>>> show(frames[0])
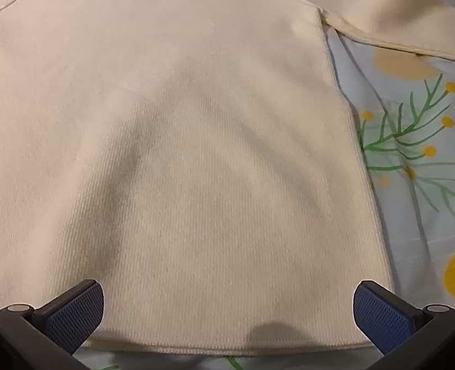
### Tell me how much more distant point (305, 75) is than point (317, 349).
121 mm

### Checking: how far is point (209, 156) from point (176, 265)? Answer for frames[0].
84 mm

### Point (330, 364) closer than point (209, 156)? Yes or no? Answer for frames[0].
yes

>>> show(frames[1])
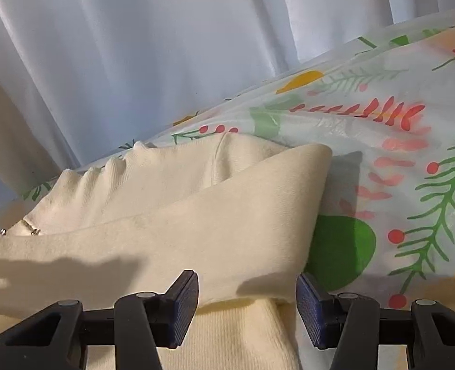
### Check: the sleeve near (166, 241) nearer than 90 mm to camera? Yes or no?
no

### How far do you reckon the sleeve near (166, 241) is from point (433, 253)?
166 mm

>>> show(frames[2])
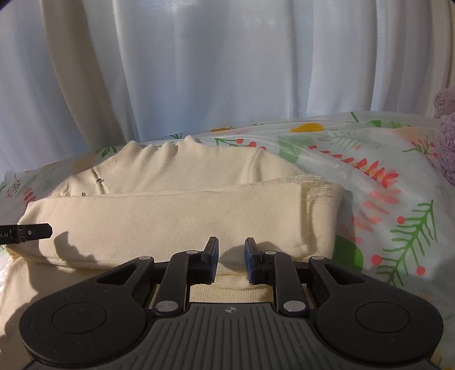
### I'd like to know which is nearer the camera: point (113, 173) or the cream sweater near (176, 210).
the cream sweater near (176, 210)

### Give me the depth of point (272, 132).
348 mm

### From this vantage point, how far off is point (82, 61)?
310 mm

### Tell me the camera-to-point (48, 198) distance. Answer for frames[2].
269 mm

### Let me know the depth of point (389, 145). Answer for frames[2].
247 mm

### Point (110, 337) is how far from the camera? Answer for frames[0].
208 mm

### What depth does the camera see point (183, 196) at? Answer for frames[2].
231 mm

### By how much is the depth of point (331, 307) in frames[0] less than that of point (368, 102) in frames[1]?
75 mm

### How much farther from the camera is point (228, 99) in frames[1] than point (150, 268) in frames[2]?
421 mm

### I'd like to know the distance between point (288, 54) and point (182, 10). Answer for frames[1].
157 mm

